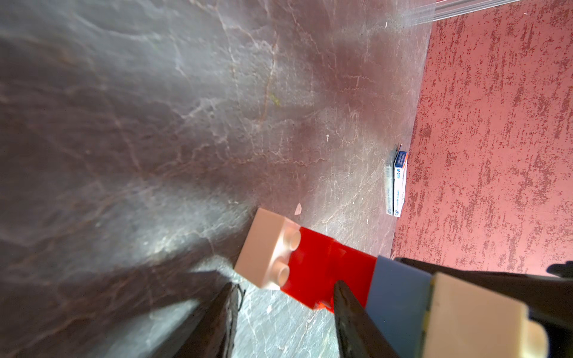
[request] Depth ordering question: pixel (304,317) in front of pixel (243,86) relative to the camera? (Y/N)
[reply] N.
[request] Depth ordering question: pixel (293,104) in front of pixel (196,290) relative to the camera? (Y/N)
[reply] N.
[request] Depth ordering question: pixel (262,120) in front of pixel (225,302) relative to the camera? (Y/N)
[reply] N.
